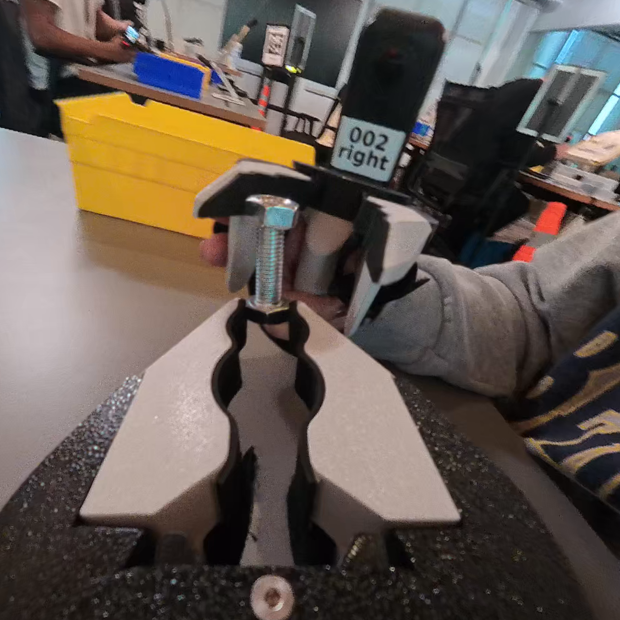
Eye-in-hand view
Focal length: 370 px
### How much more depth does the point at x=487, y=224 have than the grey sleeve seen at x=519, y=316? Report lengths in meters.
The gap is 2.262m.

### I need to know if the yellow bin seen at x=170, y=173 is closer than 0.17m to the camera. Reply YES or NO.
NO.

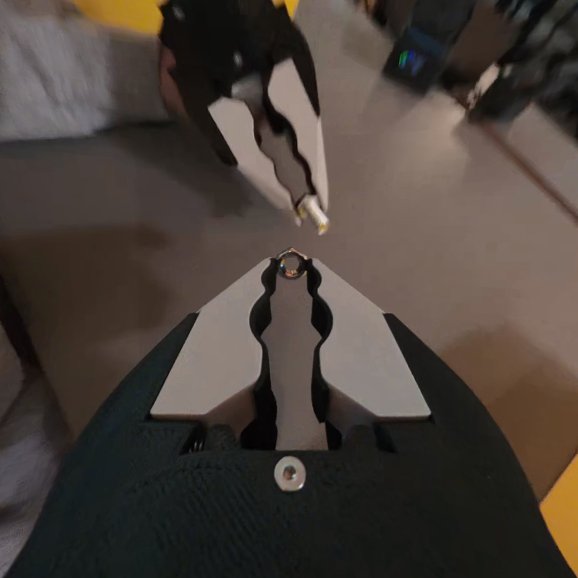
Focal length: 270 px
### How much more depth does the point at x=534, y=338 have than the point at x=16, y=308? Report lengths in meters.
The gap is 0.088m.

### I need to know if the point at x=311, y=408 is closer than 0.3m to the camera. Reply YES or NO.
YES.

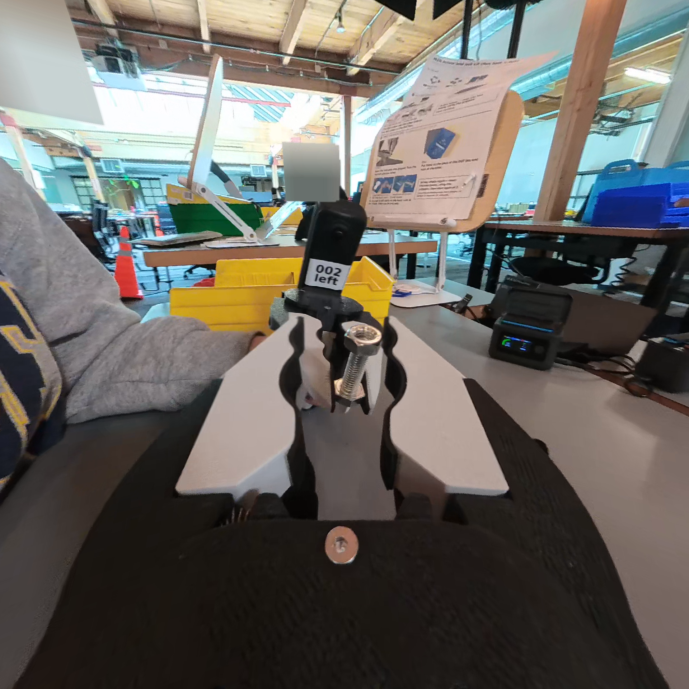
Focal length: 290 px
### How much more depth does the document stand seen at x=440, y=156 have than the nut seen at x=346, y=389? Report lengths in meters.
The gap is 0.429m.

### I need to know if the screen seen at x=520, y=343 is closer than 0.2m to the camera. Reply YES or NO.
NO.

